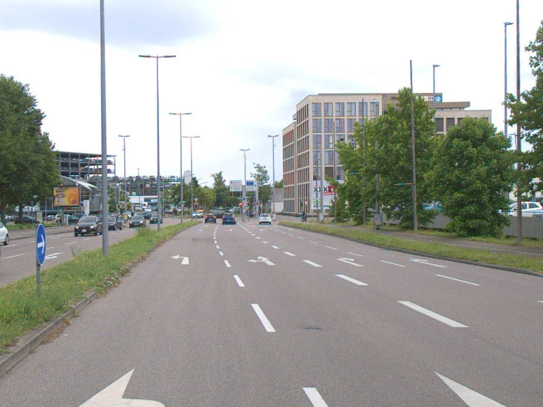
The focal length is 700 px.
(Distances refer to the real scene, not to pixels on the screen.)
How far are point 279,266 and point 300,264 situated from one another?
1.24 meters

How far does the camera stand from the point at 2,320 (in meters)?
8.29

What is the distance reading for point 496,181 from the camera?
1538 inches

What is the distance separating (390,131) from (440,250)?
86.0ft

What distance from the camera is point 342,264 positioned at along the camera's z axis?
22.7m

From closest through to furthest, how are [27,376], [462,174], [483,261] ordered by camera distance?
1. [27,376]
2. [483,261]
3. [462,174]

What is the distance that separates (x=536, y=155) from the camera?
93.4 ft

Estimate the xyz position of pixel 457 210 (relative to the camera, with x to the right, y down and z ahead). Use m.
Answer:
(10.53, 0.39, 40.47)

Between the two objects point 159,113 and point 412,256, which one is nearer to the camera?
point 412,256

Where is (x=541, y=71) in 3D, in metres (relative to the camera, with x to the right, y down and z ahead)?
(10.53, -4.91, 28.07)

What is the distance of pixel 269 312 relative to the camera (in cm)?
1111

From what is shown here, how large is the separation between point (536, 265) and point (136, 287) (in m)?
12.5

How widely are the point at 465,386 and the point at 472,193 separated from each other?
35.2 meters

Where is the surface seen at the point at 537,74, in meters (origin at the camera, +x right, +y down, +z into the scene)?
(10.33, -4.80, 28.03)

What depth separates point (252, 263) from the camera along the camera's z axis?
74.8 feet

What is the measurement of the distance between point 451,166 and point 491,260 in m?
17.9

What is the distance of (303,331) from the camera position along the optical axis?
9.37m

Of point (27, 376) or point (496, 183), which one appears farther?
point (496, 183)

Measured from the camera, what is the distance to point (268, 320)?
10.3 metres

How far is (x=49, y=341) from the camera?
806 cm

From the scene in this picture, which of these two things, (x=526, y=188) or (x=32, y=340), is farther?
(x=526, y=188)

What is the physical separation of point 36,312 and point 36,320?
137mm

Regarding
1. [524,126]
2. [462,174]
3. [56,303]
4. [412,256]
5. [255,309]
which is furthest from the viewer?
[462,174]
